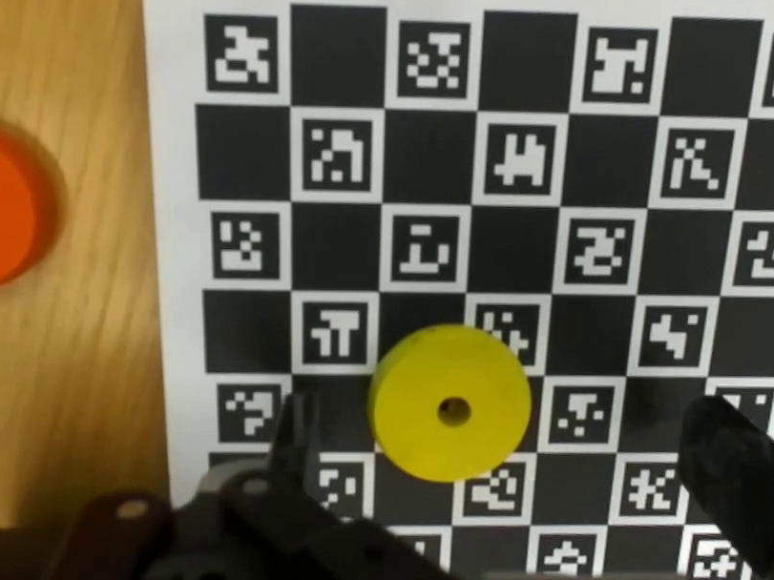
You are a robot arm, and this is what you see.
Let's figure out how wide the yellow coin seen at (450, 387) is. Give it in centimeters. Return JSON.
=> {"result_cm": 3.6}
How far is the yellow coin seen at (450, 387) from where the picture was taken, in centimeters? Return JSON.
=> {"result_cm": 15.7}
What's the straight distance from the checkered board seen at (629, 170) over to the yellow coin seen at (450, 387), in centimeters? Return JSON.
=> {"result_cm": 6.2}
